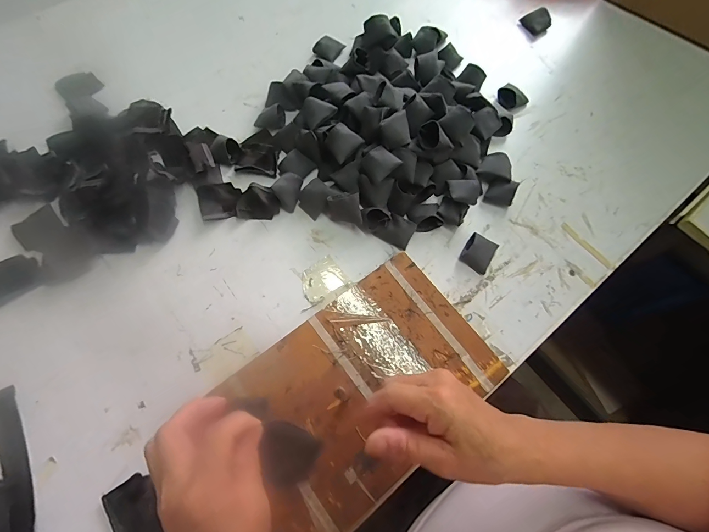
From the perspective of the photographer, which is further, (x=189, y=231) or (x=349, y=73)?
(x=349, y=73)

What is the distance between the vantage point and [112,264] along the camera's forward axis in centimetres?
39.6

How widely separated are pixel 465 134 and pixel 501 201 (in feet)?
0.322

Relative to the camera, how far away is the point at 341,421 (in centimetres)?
33.7

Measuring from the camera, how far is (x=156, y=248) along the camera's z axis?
40.6 cm

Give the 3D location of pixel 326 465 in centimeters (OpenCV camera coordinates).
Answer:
(-2.7, 19.0, 32.2)

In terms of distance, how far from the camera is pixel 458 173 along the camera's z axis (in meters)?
0.440

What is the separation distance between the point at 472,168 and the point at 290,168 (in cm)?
23.7

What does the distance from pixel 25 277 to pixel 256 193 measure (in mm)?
276

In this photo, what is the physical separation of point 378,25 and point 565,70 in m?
0.320

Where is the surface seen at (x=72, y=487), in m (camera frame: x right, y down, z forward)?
(-0.262, 0.206, 0.314)

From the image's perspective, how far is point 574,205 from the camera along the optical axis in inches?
17.69

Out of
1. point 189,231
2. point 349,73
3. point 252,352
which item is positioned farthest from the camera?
point 349,73

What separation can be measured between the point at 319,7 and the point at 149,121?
1.198ft

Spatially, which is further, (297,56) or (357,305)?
(297,56)

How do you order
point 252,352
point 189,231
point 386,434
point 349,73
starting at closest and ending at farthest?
point 386,434 → point 252,352 → point 189,231 → point 349,73

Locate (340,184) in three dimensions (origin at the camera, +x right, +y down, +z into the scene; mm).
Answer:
(-18, -102, 423)

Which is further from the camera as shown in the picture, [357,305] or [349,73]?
[349,73]

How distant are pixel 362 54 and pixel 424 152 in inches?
7.55

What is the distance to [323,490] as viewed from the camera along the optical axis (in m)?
0.315

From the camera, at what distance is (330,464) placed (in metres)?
0.323

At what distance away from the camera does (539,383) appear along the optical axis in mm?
1072

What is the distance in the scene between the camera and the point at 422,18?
0.583 m
